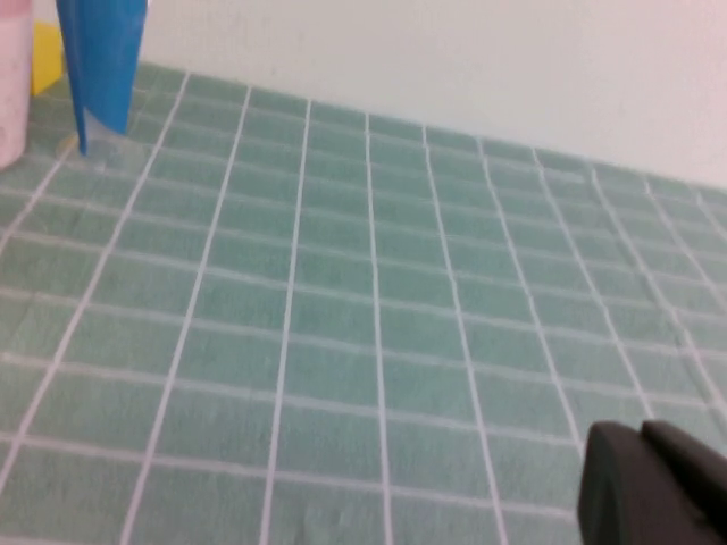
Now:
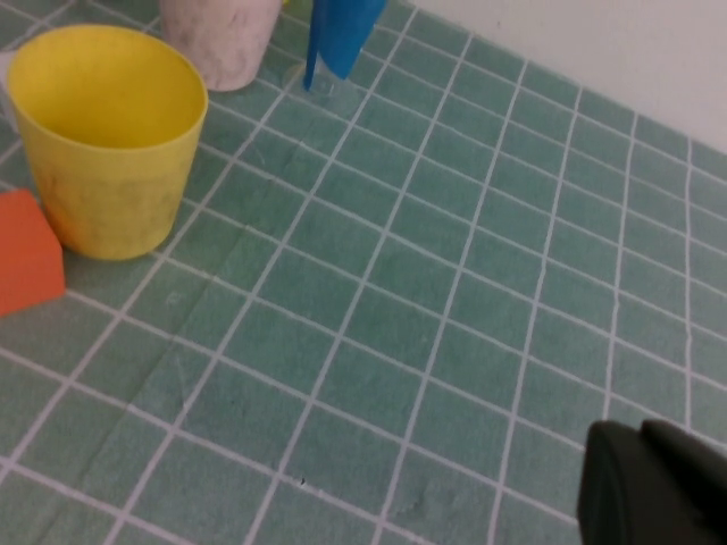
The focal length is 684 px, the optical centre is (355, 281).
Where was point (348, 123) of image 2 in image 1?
[138, 177]
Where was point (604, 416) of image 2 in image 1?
[473, 387]
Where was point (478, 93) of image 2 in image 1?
[270, 131]
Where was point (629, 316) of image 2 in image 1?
[468, 291]
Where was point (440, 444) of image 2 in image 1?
[310, 462]
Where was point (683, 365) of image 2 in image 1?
[532, 324]
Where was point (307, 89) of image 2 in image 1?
[84, 154]
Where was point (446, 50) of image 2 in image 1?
[228, 101]
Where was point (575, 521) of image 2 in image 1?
[474, 499]
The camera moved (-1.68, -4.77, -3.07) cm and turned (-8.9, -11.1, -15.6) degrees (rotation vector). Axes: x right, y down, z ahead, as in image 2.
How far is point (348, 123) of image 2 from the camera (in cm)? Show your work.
Match in image 1: (138, 177)
Lens distortion: small
With the camera's turn undone = (138, 177) rotated by (8.9, 11.1, 15.6) degrees = (320, 34)
Parallax in y = 34 - 123 = -89 px
Pixels from centre = 34 - 281 = -247 px
Depth = (focal length × move down - pixels from centre × move ahead) / parallax = (684 × (-4.77) - (-247) × (-3.07)) / (-89) = (-3262.68 - 758.29) / (-89) = -4020.97 / (-89) = 45.2 cm
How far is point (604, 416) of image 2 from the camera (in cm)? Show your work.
Match in image 1: (473, 387)
Lens distortion: small
With the camera's turn undone = (473, 387) rotated by (8.9, 11.1, 15.6) degrees = (591, 331)
Parallax in y = 331 - 416 = -85 px
Pixels from centre = 331 - 281 = 50 px
Depth = (focal length × move down - pixels from centre × move ahead) / parallax = (684 × (-4.77) - 50 × (-3.07)) / (-85) = (-3262.68 - (-153.5)) / (-85) = -3109.18 / (-85) = 36.6 cm
